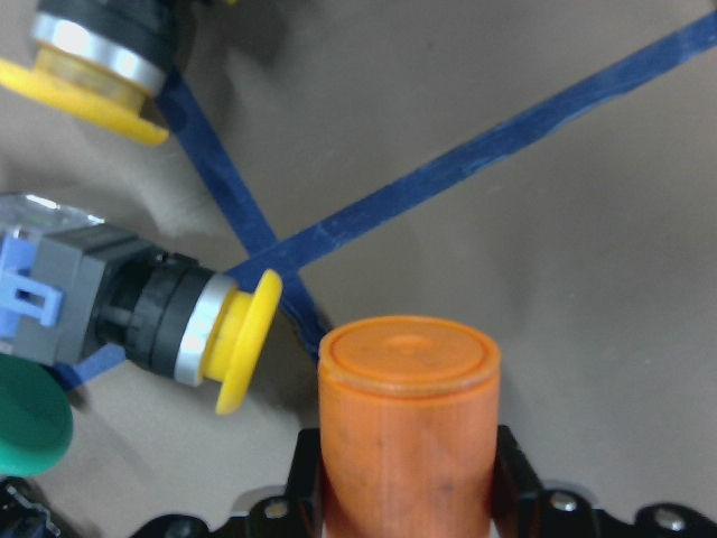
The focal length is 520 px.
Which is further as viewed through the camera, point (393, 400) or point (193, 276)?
point (193, 276)

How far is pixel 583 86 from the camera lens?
172 mm

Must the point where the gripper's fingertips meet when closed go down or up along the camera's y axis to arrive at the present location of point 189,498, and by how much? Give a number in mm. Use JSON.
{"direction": "down", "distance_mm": 24}

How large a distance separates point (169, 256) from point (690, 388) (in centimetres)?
20.2

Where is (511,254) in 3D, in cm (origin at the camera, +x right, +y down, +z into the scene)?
(5.3, -0.6, 18.3)

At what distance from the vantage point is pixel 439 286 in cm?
18.2

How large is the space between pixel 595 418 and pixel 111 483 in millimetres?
180

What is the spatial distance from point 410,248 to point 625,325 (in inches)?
3.52

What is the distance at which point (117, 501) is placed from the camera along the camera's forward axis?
181 mm

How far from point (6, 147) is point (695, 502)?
29.0cm

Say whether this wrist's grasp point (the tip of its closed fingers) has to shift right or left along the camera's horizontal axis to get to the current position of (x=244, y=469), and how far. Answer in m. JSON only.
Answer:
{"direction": "left", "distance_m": 0.054}

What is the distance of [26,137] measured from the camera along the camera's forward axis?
0.153 meters

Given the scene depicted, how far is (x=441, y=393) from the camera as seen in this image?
4.66 inches

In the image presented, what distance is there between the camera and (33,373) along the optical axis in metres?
0.160

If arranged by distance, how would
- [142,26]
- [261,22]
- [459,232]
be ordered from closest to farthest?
[142,26]
[261,22]
[459,232]

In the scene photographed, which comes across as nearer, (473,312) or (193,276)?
(193,276)

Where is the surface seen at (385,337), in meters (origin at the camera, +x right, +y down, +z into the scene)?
(0.007, 0.019, 0.144)

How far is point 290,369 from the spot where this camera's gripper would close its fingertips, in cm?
4.8

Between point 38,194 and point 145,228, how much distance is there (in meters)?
0.032

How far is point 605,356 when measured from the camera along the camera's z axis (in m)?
0.198

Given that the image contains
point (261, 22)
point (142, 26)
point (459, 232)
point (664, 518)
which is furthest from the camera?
point (459, 232)

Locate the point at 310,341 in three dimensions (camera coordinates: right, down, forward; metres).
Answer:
(-0.017, 0.024, 0.179)

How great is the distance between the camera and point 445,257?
0.590 feet

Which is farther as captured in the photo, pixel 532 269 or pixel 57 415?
pixel 532 269

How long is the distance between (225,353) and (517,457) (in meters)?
0.079

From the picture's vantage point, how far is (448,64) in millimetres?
166

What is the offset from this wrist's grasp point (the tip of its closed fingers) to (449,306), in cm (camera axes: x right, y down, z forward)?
(1.9, -4.5, 2.4)
